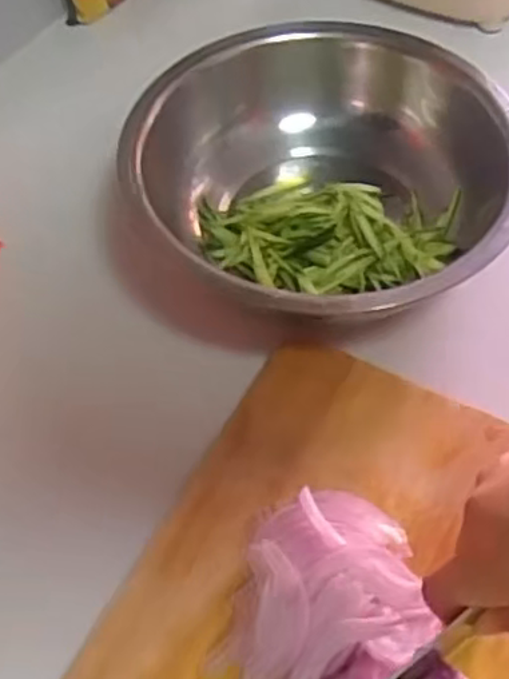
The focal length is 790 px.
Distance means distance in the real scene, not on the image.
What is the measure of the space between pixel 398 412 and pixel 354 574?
4.69 inches

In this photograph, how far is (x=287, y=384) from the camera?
19.89 inches

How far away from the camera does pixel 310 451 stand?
1.585 feet

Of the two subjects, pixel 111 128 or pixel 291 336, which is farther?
pixel 111 128

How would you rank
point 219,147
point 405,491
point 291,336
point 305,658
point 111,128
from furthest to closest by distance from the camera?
point 111,128, point 219,147, point 291,336, point 405,491, point 305,658

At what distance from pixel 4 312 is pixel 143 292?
0.429 feet

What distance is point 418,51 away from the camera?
60.4 cm

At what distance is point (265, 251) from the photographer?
557mm

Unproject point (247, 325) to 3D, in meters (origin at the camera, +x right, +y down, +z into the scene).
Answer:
(-0.004, -0.010, 0.549)

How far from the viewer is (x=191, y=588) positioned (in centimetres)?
44.4

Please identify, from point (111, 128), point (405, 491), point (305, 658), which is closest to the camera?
point (305, 658)

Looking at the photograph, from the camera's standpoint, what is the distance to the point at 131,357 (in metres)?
0.611

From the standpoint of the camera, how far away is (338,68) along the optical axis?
24.65 inches

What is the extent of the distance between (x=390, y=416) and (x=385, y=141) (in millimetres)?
267

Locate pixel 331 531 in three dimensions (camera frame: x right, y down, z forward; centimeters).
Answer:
(4.1, 10.1, 42.4)

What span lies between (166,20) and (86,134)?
15.0 cm

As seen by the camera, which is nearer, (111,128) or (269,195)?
(269,195)

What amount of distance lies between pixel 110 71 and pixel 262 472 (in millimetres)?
493

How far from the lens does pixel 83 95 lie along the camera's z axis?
0.784m

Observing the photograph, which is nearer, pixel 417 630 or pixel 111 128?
pixel 417 630

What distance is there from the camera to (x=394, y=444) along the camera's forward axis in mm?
486

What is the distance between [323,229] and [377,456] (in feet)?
0.560

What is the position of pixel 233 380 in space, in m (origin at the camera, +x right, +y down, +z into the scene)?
(-0.015, 0.029, 0.581)
